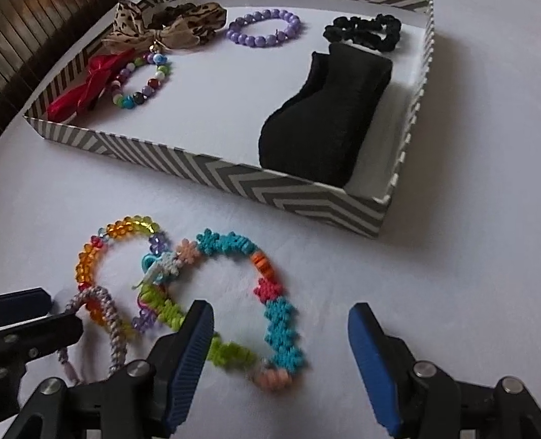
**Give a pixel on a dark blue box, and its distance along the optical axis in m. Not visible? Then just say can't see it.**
can't see it

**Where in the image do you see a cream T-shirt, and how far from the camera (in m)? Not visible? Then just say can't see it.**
can't see it

**If you stretched a string from the black pouch at x=328, y=120 straight to point x=481, y=225, how long would it be? Give it in m. Leave out the unit. Not visible? Then just say can't see it.**
0.098

**Give a pixel on a striped tray, and its distance along the optical axis in m. Not visible? Then just say can't see it.**
x=323, y=196, 0.130 meters

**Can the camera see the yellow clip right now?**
no

